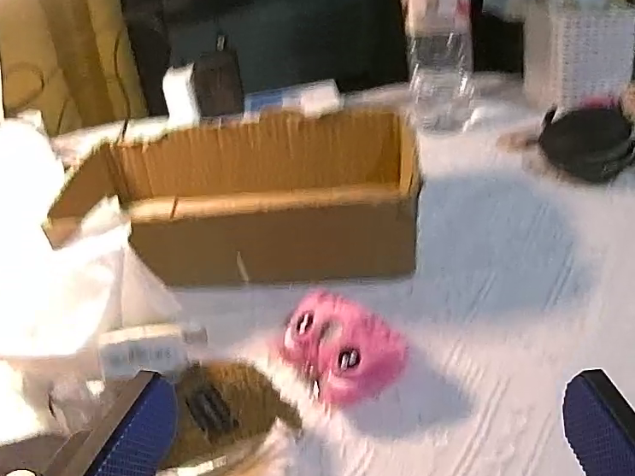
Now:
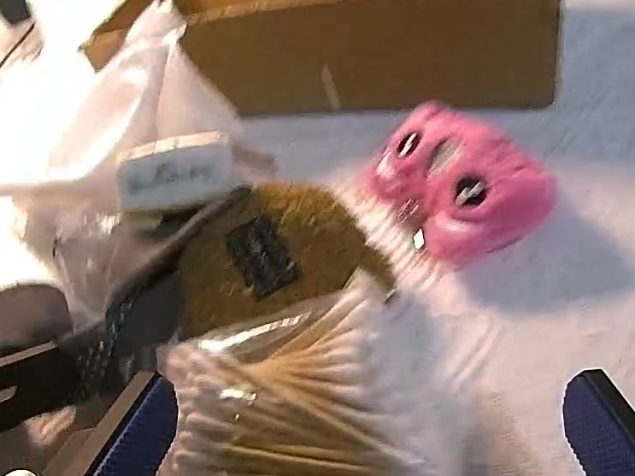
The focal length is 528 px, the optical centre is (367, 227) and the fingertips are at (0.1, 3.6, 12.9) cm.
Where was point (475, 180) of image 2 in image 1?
[352, 351]
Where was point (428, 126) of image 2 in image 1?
[318, 309]
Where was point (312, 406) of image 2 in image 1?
out of view
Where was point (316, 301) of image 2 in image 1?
[252, 440]
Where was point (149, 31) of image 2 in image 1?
[103, 227]
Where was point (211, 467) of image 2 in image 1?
out of view
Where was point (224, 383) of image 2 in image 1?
out of view
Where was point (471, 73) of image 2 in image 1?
[350, 257]
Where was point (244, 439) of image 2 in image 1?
out of view
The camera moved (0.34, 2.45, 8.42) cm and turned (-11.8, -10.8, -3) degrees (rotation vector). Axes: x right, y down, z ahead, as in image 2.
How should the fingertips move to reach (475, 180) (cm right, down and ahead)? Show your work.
In image 1: (352, 351)
Lens distortion: small
Without the rotation = (352, 351) rotated by (11.8, 10.8, 3) degrees = (448, 242)
Disparity in y = 242 - 180 = 62 px
Pixels from centre = 242 - 227 = 15 px
Depth = (focal length * move down - pixels from centre * move ahead) / disparity = (528 * 2.45 - 15 * 8.42) / 62 = (1293.6 - 126.3) / 62 = 1167.3 / 62 = 18.8 cm
Right of the camera = (x - centre x) * depth / focal length = (475 - 367) * 18.8 / 528 = 3.8 cm
Down from the camera = (y - centre y) * depth / focal length = (180 - 227) * 18.8 / 528 = -1.7 cm
Offset = (right, down, depth) - fingertips = (3.8, -1.7, 18.8) - (0.1, 3.6, 12.9) = (3.7, -5.3, 5.9) cm
Between the fingers? no
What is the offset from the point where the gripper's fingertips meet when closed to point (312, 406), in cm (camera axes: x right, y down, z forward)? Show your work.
In image 1: out of view, so can't triangulate
Depth: about 12.7 cm
Right of the camera: about -1.4 cm
Down from the camera: about 4.5 cm
Offset = (right, down, depth) - fingertips = (-1.4, 4.5, 12.7) - (0.1, 3.6, 12.9) = (-1.5, 0.9, -0.2) cm
Between the fingers? yes
